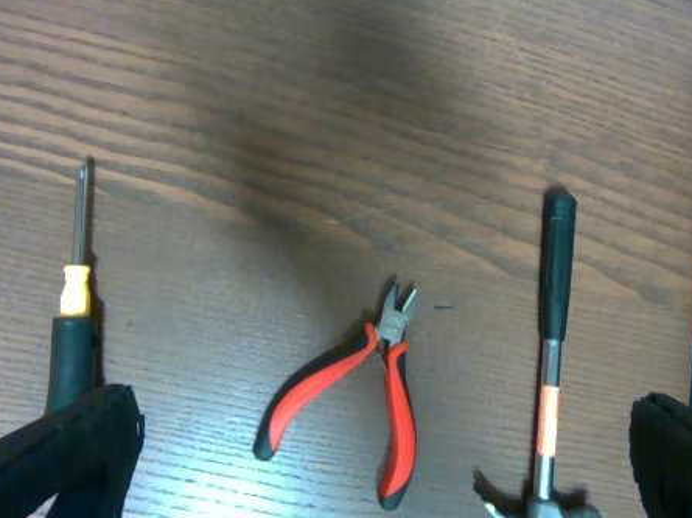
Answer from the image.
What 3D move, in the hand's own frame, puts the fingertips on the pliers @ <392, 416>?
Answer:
right: 0.3 cm, down: 12.1 cm and forward: 11.9 cm
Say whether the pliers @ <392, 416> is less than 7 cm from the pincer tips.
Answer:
no
